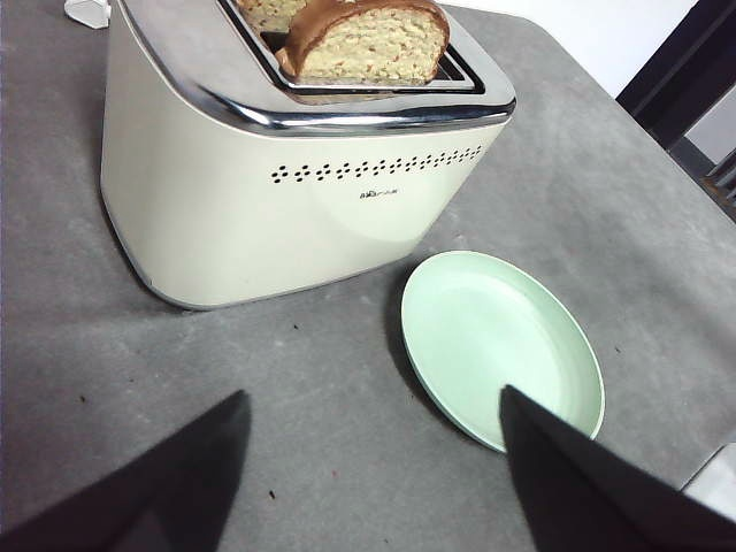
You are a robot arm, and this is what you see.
Comparing distances from the fingertips to the plate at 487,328 and to the bread at 340,40, the shorter one belongs to the bread.
To line up with the toaster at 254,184, the gripper must shift left.
To be level with the toaster, the gripper must still advance 16.6 cm.
